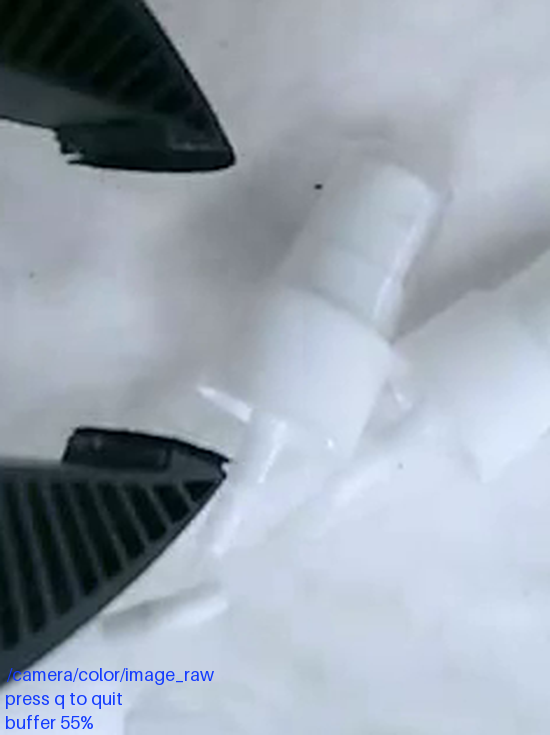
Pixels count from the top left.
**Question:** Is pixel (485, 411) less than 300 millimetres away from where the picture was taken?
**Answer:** yes

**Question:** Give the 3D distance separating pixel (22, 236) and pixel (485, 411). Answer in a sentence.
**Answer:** It's about 76 millimetres.

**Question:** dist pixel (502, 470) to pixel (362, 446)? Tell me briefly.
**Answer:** Roughly 27 millimetres.

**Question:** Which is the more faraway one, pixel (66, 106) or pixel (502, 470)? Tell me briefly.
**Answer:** Pixel (502, 470), I'd say.

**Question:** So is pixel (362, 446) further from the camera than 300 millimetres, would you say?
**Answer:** no

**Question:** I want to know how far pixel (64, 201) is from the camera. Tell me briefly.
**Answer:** 162 millimetres.

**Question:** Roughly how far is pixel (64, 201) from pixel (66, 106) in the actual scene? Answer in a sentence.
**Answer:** The distance is about 49 millimetres.

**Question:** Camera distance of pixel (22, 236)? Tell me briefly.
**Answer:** Close to 162 millimetres.

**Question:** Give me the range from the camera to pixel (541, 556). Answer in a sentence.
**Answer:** The camera is 182 millimetres from pixel (541, 556).

